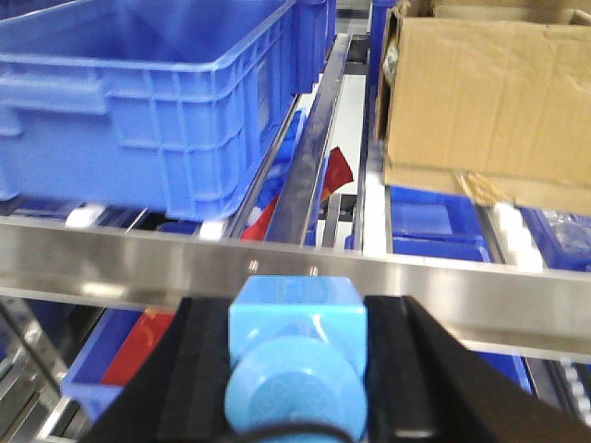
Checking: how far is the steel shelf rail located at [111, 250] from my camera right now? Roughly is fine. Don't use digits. Forty-six centimetres
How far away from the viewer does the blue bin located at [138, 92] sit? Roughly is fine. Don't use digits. Forty-two centimetres
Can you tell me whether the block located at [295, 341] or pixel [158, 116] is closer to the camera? The block located at [295, 341]
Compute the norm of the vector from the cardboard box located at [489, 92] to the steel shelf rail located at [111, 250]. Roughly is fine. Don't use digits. Forty-one centimetres
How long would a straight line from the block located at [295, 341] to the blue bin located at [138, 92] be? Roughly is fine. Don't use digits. Thirty-eight centimetres
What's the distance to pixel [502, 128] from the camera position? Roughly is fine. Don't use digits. Forty-eight centimetres
